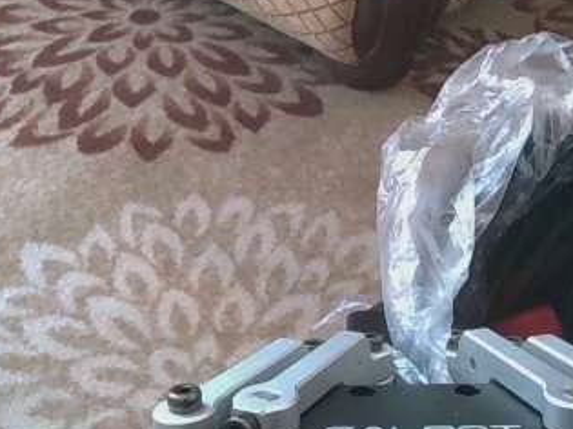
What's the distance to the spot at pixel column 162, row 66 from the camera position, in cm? That's 89.4cm.
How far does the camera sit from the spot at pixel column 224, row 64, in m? It's 0.904m away.
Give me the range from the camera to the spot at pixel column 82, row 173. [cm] The camera is 75.8cm from the spot at pixel column 82, row 173.
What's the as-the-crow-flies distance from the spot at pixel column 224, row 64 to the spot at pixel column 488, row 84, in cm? That's roughly 72.5cm.
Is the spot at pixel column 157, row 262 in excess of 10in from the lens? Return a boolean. true
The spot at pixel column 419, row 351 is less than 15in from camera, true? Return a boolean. true
